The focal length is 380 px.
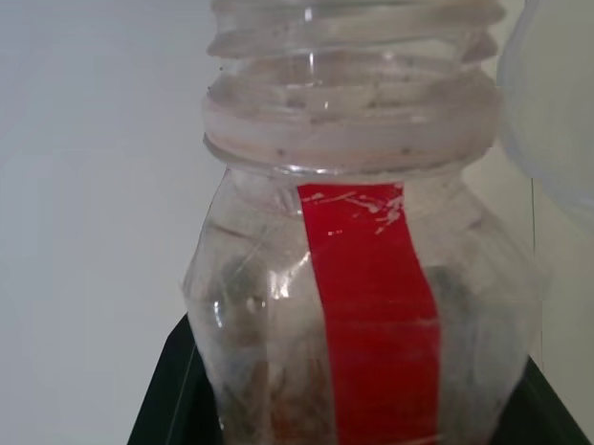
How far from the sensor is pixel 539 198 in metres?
0.234

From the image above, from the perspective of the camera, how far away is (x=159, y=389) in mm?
59

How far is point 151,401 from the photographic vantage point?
0.188 feet

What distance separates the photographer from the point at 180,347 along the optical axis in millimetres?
66
